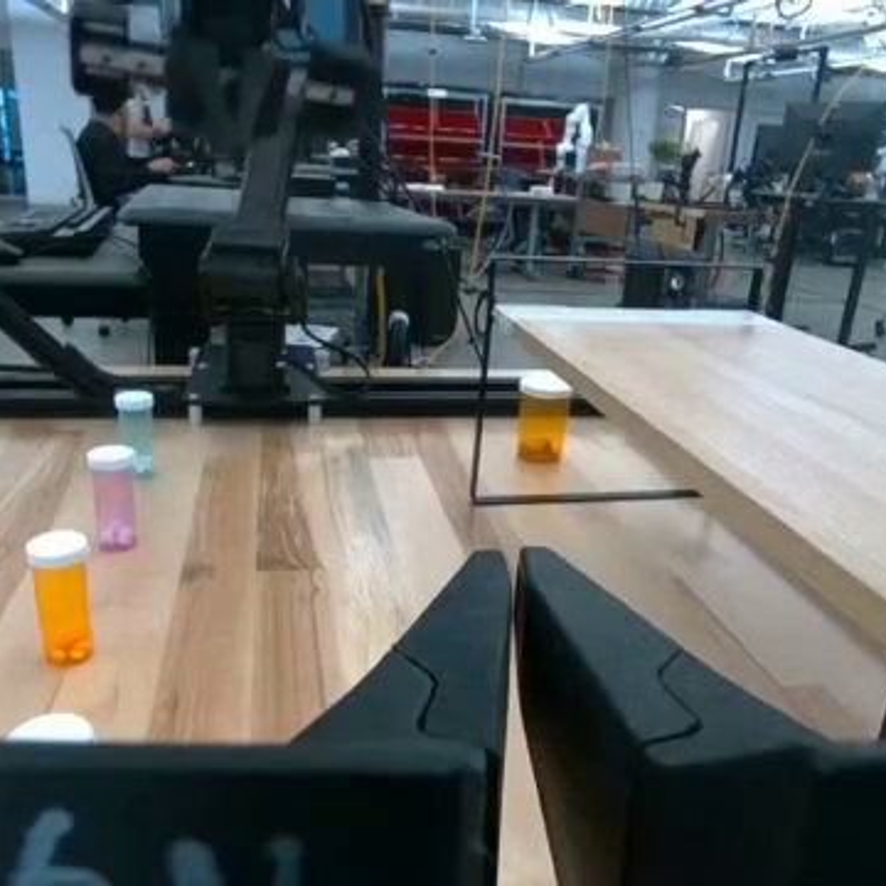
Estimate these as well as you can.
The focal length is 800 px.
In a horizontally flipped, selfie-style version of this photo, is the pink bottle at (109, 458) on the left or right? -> right
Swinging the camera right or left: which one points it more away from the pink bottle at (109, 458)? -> right
